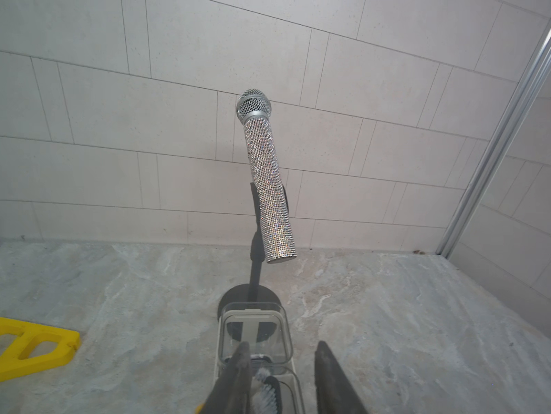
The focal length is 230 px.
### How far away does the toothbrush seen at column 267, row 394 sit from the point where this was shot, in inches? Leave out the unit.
4.9

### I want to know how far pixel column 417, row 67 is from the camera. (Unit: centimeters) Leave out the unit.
50.4

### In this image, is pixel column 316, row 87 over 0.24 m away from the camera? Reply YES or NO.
YES.

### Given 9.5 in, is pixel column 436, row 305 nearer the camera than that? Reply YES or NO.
NO.

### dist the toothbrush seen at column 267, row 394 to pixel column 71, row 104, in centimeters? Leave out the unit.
55.2

